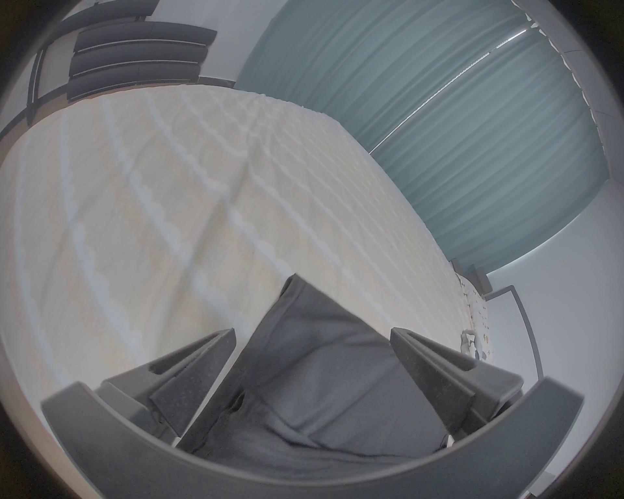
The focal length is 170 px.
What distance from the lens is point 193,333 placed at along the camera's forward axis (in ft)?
0.358

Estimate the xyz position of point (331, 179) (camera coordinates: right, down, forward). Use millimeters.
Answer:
(49, -171, 388)

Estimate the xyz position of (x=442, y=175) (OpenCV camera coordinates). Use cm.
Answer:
(105.7, -60.2, 107.6)

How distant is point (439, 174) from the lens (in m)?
1.084

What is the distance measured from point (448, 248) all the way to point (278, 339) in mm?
1833

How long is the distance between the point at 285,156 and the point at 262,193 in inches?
5.63

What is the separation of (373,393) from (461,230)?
170.6 cm

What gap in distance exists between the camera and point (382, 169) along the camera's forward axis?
37.46 inches

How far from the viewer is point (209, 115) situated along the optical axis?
0.238 metres

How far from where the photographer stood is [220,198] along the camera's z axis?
16.8cm

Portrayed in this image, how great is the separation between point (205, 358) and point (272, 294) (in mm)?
109

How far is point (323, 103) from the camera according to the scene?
117.4 centimetres

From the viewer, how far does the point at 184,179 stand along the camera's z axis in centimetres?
15.9

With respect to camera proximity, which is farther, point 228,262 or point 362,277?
point 362,277

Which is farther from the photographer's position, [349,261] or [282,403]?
[349,261]

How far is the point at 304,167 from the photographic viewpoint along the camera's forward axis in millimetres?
338

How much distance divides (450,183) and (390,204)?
39.26 inches

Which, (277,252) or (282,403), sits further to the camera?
(277,252)

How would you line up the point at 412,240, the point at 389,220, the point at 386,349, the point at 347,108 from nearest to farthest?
the point at 386,349 < the point at 389,220 < the point at 412,240 < the point at 347,108

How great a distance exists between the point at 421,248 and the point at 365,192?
1.234 feet

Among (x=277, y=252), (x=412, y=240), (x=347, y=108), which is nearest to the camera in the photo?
(x=277, y=252)

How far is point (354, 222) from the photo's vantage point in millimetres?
350

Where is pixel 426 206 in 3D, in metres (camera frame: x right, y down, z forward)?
(1.006, -0.381, 1.268)
